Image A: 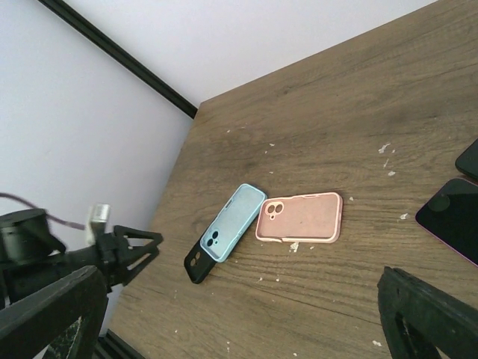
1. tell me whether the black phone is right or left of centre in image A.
right
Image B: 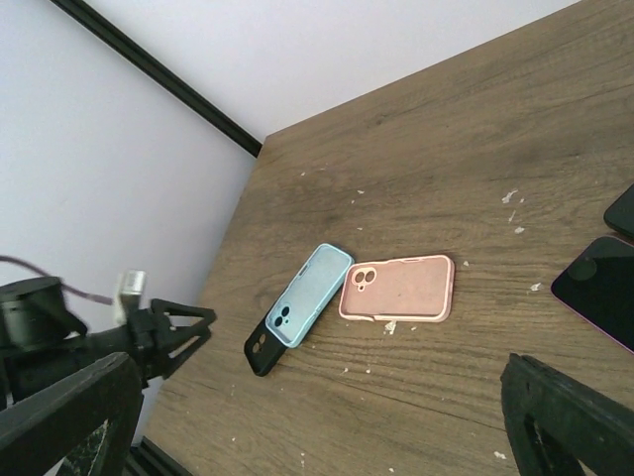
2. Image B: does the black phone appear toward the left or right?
right
